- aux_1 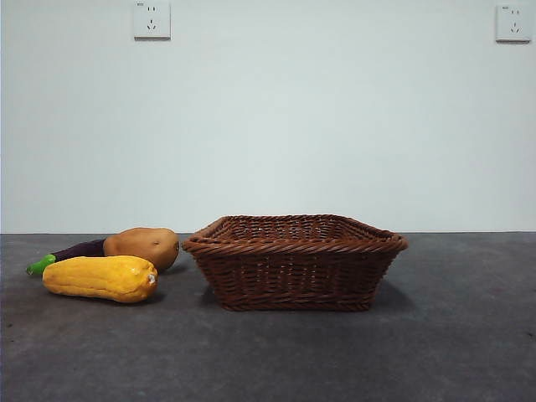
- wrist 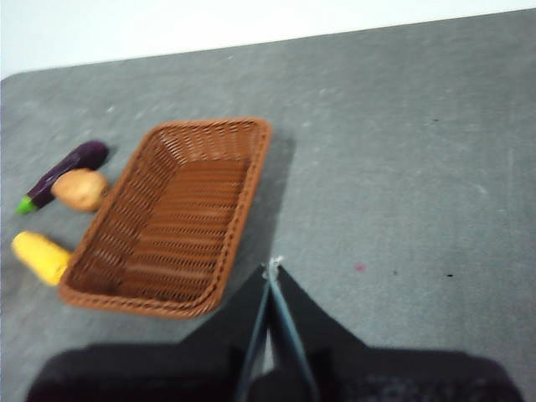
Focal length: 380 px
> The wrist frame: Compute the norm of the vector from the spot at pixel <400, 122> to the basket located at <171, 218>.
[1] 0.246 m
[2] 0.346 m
[2]
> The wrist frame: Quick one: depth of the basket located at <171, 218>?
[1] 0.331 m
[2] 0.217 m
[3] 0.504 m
[3]
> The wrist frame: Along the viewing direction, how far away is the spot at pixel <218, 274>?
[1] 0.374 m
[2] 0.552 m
[1]
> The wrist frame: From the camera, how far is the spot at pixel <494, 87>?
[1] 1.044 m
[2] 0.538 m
[2]
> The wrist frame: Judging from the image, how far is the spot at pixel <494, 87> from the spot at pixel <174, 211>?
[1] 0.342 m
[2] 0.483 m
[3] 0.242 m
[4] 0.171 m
[2]
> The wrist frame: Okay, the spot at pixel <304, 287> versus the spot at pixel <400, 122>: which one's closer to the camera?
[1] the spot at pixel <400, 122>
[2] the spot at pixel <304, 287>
[2]
